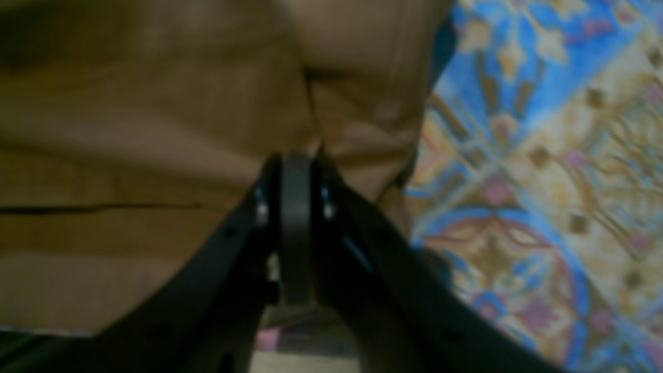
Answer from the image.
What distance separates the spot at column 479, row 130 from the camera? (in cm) The camera is 15.3 centimeters from the spot at column 479, row 130.
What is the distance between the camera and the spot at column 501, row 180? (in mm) Roughly 154 millimeters.
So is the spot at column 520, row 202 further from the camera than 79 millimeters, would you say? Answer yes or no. yes
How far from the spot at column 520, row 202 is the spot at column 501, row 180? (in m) About 0.012 meters.
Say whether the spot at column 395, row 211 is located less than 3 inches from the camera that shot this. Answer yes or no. no
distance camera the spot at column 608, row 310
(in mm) Approximately 158 millimeters.
